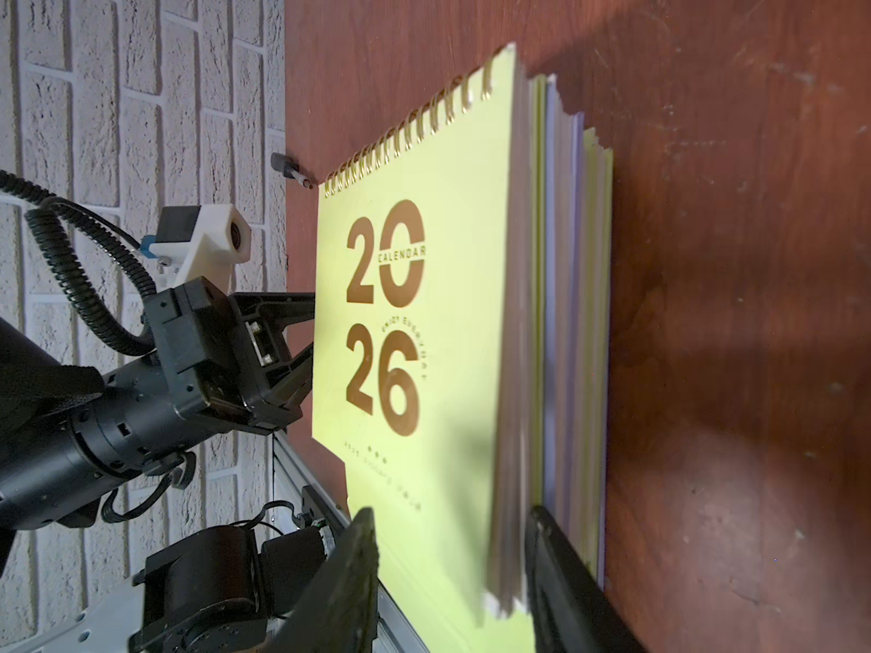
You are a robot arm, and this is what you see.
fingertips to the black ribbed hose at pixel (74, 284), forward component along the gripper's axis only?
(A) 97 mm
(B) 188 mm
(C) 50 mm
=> (A)
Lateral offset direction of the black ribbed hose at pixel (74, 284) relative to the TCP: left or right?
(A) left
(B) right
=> (A)
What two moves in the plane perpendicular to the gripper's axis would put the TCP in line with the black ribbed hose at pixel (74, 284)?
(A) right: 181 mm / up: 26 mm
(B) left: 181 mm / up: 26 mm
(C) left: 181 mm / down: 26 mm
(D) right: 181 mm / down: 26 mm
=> (B)
